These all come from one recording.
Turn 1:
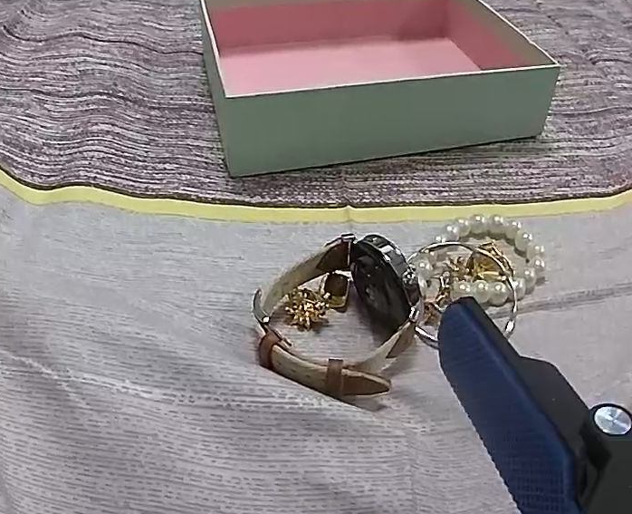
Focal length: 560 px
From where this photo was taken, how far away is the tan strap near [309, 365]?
189 mm
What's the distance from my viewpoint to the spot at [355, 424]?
179 mm
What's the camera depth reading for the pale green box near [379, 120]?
280 mm
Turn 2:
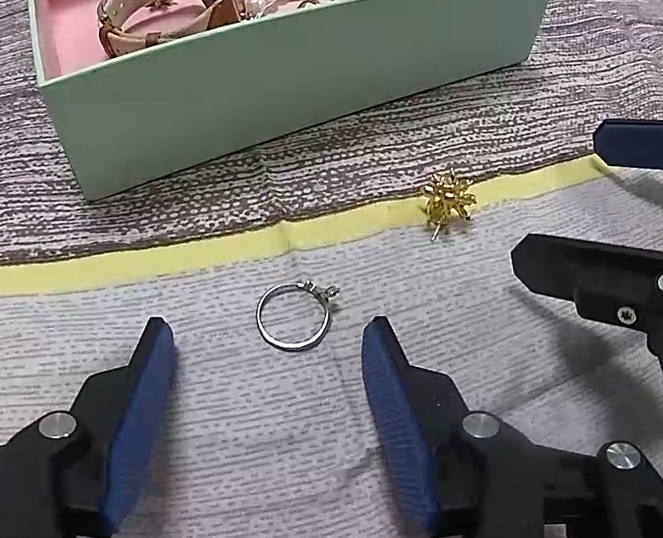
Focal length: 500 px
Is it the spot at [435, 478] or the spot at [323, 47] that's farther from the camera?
the spot at [323, 47]
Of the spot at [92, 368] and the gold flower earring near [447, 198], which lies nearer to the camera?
the spot at [92, 368]
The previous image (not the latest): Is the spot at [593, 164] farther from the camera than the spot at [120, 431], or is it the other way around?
the spot at [593, 164]
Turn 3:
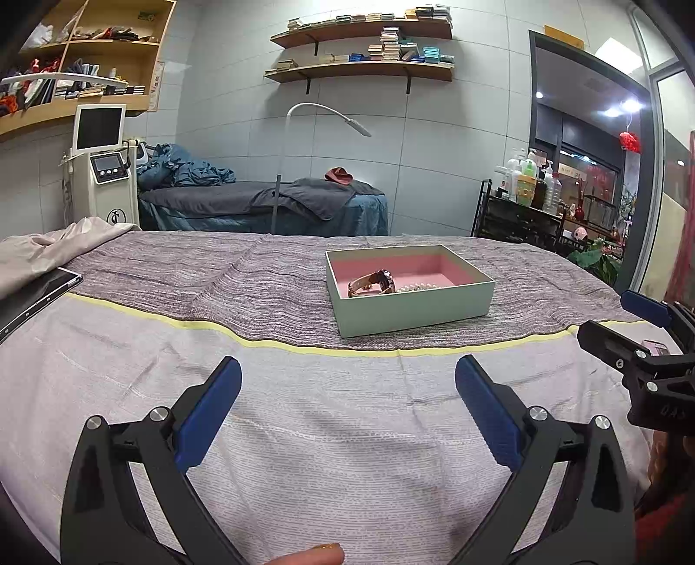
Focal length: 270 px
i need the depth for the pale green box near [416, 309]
287 mm
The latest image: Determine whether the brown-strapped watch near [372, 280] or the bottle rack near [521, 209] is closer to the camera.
the brown-strapped watch
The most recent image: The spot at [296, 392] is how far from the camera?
201 mm
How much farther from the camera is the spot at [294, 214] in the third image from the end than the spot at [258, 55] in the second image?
136 mm
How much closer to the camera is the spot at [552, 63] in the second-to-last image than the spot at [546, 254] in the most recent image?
334 mm
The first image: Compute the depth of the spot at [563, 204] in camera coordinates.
283 mm
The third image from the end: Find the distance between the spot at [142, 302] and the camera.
213 mm
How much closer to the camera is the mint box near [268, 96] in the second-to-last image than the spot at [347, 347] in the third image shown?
120 mm
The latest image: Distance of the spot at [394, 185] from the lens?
1486 mm
